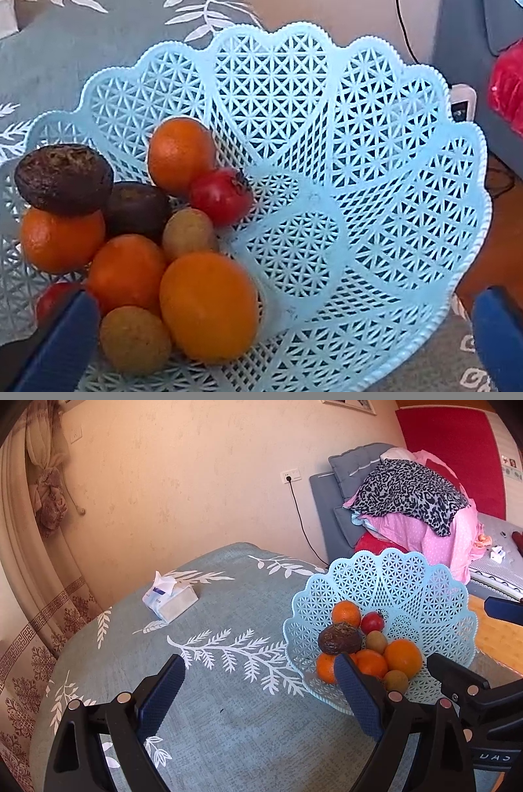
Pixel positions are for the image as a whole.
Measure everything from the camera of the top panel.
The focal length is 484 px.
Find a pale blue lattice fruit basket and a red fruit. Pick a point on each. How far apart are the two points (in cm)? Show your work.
Pale blue lattice fruit basket: pixel (349, 147), depth ≈ 24.0 cm
Red fruit: pixel (221, 196), depth ≈ 21.7 cm
Gap in the image plane ≈ 6.5 cm
Depth gap = 24.0 - 21.7 = 2.3 cm
Total distance = √(gap in the image plane² + depth gap²) = √(6.5² + 2.3²) = 6.9 cm
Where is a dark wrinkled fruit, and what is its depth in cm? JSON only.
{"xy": [64, 178], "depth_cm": 17.4}
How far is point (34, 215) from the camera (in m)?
0.18
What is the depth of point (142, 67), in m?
0.26
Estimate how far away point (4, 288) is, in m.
0.17
